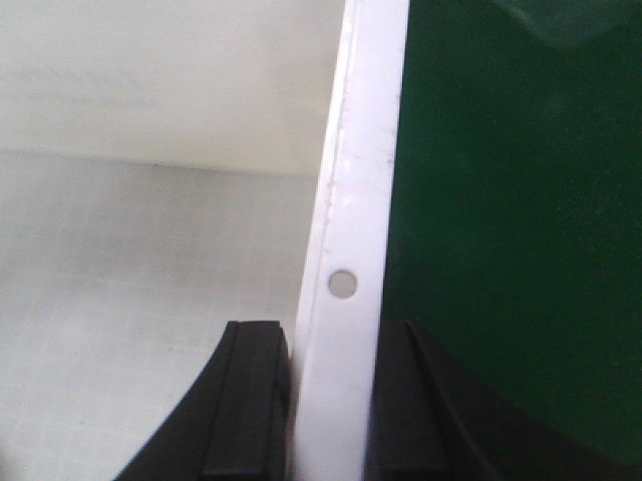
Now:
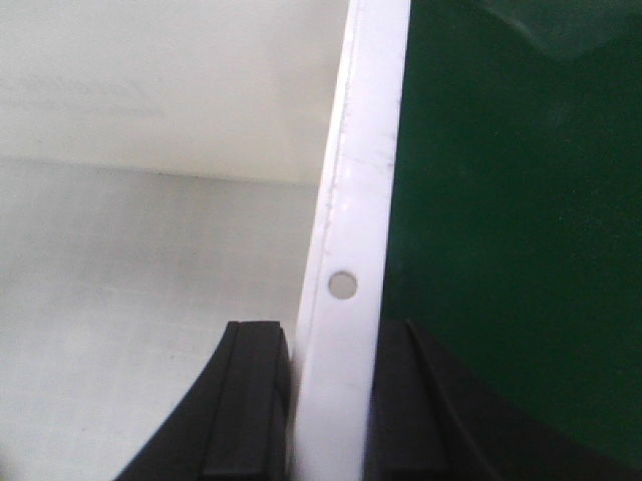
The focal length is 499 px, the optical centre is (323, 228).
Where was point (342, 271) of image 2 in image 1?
[342, 269]
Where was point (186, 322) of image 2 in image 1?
[183, 318]
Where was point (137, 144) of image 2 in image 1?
[133, 137]
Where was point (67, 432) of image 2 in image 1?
[64, 429]
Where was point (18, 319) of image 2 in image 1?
[13, 315]
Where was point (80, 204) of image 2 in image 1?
[75, 199]
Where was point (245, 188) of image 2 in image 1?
[242, 182]
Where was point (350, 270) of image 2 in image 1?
[350, 268]
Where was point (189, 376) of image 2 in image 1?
[186, 372]
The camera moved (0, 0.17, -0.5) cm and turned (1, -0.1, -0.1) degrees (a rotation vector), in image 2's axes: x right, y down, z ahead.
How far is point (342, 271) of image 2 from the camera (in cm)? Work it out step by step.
Same point in image 1: (342, 269)
Lens distortion: small
With the camera's turn undone = (342, 269) rotated by (-1, 0.1, 0.1) degrees = (343, 278)
Shift in y = 278 - 271 = 7 px, too small to triangulate
Depth by eye ≈ 11.2 cm
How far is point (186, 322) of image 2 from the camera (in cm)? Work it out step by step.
Same point in image 1: (183, 318)
Lens distortion: small
With the camera's turn undone = (183, 318) rotated by (-1, 0.1, 0.1) degrees = (183, 327)
Shift in y = 327 - 322 = 5 px, too small to triangulate
Depth by eye ≈ 31.1 cm
